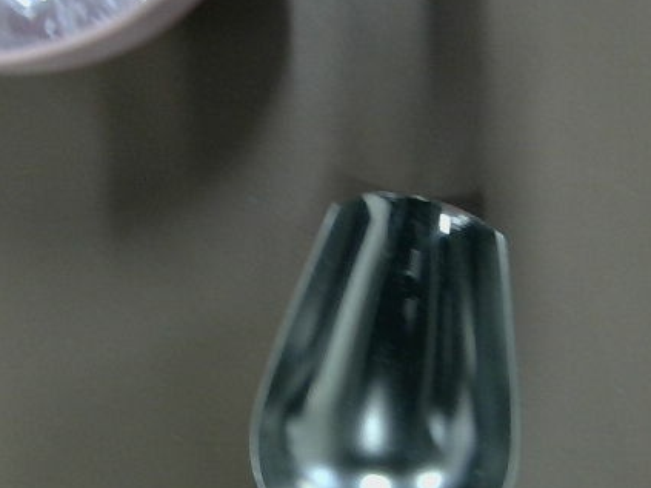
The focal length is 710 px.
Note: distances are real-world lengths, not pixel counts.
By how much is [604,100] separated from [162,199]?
0.198 metres

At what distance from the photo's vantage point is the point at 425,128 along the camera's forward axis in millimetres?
315

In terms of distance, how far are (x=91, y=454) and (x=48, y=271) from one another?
8.3 centimetres

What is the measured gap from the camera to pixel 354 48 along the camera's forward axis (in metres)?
0.317

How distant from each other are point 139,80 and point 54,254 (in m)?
0.086

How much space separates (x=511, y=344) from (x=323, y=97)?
134 mm

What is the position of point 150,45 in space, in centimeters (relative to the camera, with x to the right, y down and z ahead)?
(-8.0, -9.0, 32.1)

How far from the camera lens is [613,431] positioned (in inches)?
12.25

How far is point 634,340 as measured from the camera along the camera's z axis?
31.3 cm

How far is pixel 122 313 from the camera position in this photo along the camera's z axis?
0.309m

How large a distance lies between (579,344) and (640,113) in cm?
10.4

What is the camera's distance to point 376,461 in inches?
11.58

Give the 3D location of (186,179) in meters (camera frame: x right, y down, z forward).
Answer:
(-0.061, -0.029, 0.312)

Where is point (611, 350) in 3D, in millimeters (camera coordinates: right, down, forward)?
(123, 46, 312)

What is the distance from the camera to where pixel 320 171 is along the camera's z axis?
0.313m

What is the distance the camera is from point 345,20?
0.318 meters

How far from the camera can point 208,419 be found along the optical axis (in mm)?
308

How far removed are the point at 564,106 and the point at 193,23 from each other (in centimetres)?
16.9
